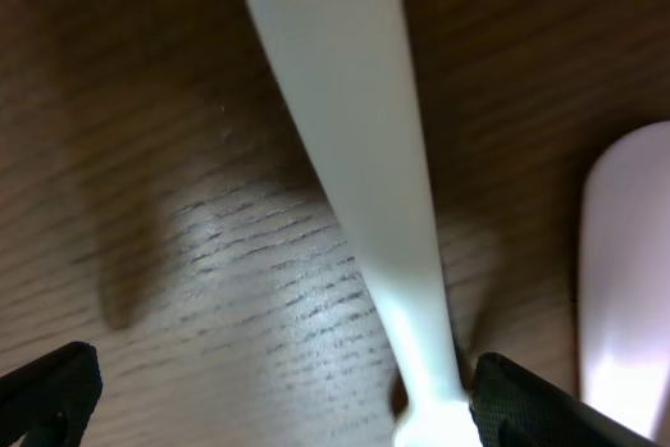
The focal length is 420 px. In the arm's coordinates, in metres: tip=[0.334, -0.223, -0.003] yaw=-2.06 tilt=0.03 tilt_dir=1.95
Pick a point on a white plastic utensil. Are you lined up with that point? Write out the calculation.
White plastic utensil: at (335, 40)
Where the gripper would land: (282, 351)
Offset right in the image ~ 0.008 m
Offset up in the image ~ 0.070 m
Image right, in the arm's axes = (cos(yaw), sin(yaw)) = (cos(-2.06), sin(-2.06)) = (-0.470, -0.883)
Image up, in the arm's axes = (-sin(yaw), cos(yaw)) = (0.883, -0.470)
Move = offset right * image right + offset up * image up = 0.008 * (-0.470, -0.883) + 0.070 * (0.883, -0.470) = (0.058, -0.040) m
New position = tip + move = (0.334, -0.223) + (0.058, -0.040) = (0.392, -0.263) m
Distance to move = sqrt(0.058**2 + (-0.040)**2) = 0.070 m
Lined up (within 0.02 m)? 0.070 >= 0.02, so no
